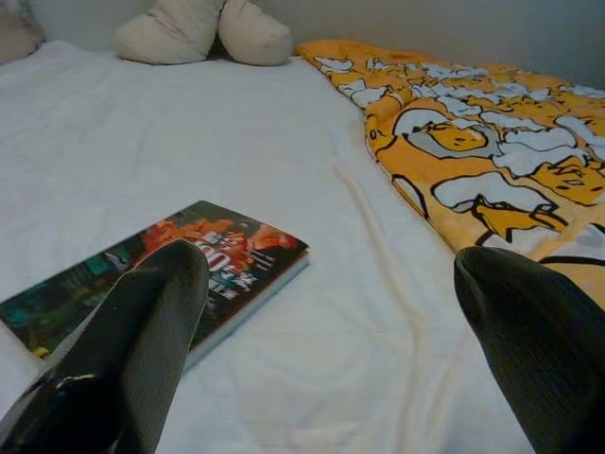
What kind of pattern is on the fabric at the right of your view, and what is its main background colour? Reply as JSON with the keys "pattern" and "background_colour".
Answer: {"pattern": "cartoon characters", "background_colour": "orange-yellow"}
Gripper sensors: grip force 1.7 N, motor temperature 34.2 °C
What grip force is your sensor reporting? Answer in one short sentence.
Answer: My sensor reports a grip force of 1.7 N.
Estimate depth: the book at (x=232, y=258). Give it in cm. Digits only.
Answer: 32.4
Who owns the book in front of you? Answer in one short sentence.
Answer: I can't tell from the photo who owns the book.
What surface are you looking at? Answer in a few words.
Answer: A bed with a white sheet
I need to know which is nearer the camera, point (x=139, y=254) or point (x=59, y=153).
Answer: point (x=139, y=254)
